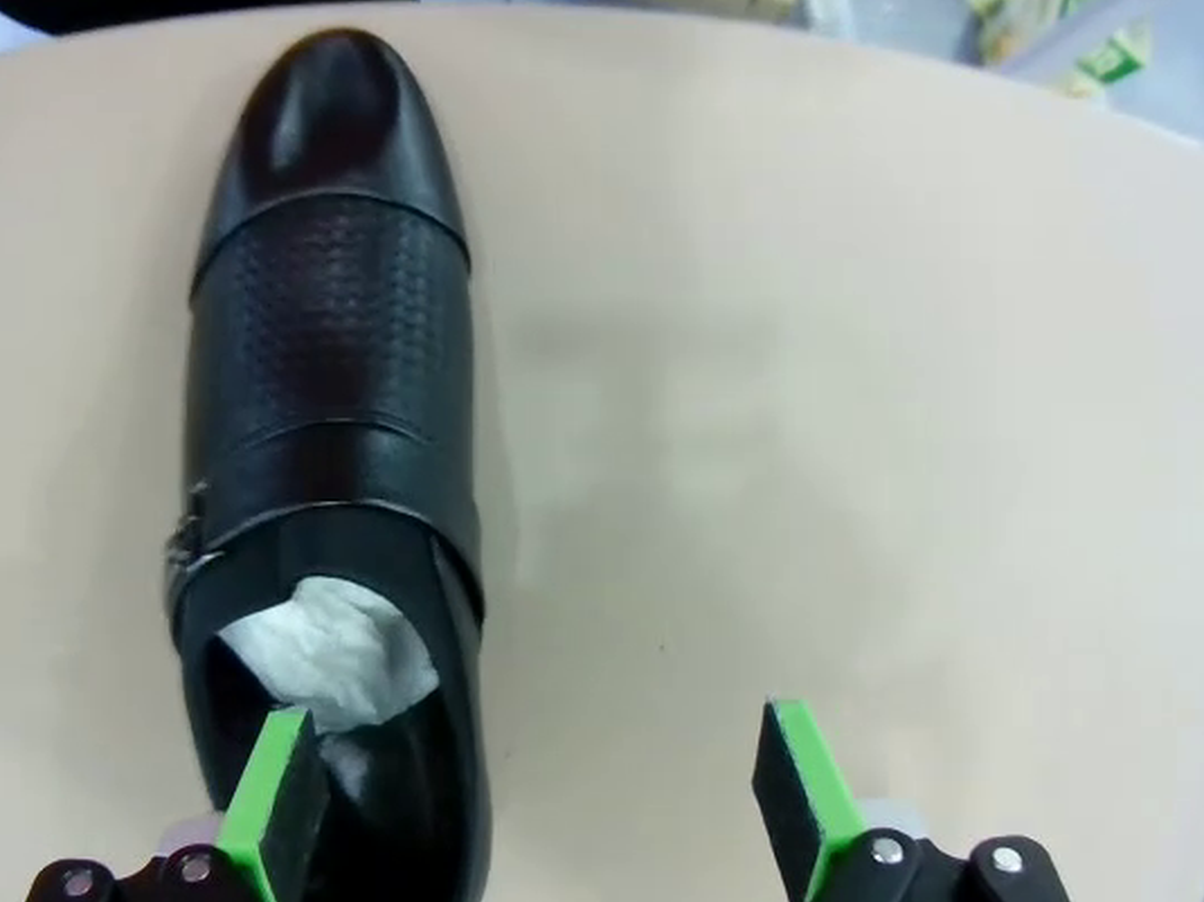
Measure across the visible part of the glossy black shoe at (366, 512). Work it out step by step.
Real size ≈ 6.8 cm
Opposite edges: (185, 516), (473, 510)
Size in the image = √((473 - 185)² + (516 - 510)²) = 288 px
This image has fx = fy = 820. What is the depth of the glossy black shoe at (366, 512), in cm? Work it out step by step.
Distance from the camera = focal length · real size / size in the image = 820 · 6.8 / 288 = 19.4 cm
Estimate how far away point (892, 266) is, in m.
0.26
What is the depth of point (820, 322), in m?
0.26
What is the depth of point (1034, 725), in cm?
27.5
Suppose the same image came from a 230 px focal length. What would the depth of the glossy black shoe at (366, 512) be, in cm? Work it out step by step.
Distance from the camera = focal length · real size / size in the image = 230 · 6.8 / 288 = 5.4 cm
